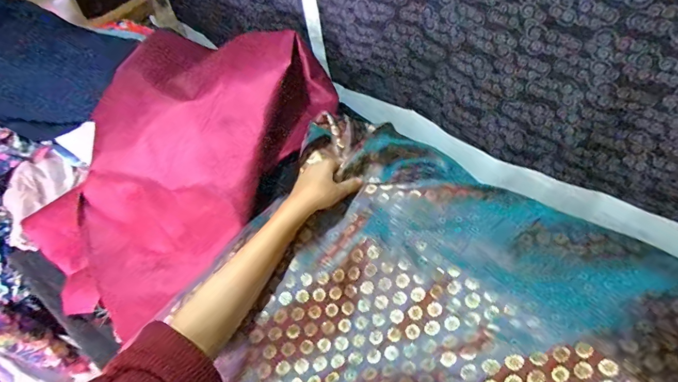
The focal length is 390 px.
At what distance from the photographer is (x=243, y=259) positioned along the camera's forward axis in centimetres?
44.9

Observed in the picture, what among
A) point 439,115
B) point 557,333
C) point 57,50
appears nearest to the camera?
point 557,333

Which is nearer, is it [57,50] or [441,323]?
[441,323]

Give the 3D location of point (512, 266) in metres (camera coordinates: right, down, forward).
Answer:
(0.215, 0.093, 0.483)

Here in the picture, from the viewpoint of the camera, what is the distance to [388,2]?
0.658 meters

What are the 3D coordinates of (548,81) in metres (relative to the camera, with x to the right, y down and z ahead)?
(0.303, -0.158, 0.562)

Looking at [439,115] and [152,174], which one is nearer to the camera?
[152,174]

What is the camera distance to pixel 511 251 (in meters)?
0.499

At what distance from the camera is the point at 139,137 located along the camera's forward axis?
517 millimetres

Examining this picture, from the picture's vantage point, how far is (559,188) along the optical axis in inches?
26.75

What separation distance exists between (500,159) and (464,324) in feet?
1.165

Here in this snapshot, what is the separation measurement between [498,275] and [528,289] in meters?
0.035

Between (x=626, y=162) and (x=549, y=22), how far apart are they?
0.241m

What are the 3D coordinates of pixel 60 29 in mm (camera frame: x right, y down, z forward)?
(-566, -329, 789)

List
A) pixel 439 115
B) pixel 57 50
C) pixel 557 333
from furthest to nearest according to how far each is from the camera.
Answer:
pixel 57 50 > pixel 439 115 > pixel 557 333

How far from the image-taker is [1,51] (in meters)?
0.725

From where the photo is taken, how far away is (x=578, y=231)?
52.1 centimetres

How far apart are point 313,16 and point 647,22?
1.818 ft

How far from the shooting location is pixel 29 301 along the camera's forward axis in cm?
69.5

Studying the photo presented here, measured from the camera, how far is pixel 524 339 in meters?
0.416

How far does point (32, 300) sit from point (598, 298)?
2.902 ft

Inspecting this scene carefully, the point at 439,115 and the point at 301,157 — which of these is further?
the point at 439,115

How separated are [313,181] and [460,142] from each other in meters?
0.388
